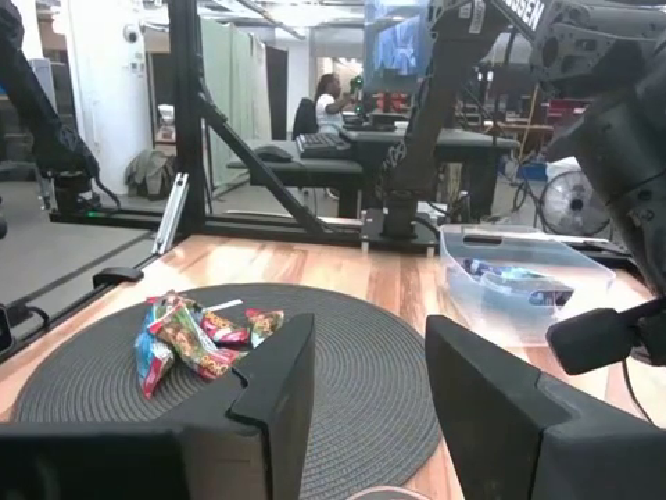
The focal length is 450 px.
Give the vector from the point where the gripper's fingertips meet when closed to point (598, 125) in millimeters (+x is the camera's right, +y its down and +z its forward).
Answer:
(150, -93, 160)

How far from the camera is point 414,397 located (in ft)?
1.28

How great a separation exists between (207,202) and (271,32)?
3.89 m

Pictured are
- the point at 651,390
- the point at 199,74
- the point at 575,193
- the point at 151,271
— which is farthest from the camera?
the point at 575,193

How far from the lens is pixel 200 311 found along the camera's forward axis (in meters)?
0.48

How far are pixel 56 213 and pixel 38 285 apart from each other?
1.78m

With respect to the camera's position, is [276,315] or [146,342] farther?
[276,315]

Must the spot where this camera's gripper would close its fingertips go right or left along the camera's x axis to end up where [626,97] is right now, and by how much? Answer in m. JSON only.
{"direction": "right", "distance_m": 0.162}

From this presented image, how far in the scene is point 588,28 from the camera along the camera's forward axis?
0.28 metres

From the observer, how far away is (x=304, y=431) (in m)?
0.09

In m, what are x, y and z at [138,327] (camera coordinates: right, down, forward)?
(-0.210, 0.083, 0.480)

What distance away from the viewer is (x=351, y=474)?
31.0 centimetres

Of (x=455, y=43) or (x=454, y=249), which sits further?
(x=454, y=249)

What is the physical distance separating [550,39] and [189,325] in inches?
15.02

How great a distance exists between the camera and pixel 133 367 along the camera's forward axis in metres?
0.41

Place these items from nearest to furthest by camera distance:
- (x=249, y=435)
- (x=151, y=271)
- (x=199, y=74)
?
1. (x=249, y=435)
2. (x=151, y=271)
3. (x=199, y=74)

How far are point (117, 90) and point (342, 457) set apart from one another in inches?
179.16

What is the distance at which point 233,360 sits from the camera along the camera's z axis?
0.41 metres

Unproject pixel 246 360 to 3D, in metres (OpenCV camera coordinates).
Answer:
(-0.015, 0.019, 0.078)

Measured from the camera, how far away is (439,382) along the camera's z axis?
9.5 centimetres

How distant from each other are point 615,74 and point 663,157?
6.1 centimetres

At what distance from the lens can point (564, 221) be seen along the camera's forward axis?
3.44 metres

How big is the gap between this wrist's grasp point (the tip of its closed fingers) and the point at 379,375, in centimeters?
32.7

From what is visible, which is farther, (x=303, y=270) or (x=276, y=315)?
(x=303, y=270)

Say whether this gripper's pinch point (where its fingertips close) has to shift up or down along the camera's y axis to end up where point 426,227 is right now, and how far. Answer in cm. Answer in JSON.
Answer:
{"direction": "up", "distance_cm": 6.0}

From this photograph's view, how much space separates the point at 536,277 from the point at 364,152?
770mm

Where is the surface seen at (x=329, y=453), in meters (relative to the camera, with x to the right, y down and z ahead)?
(-0.003, 0.148, 0.327)
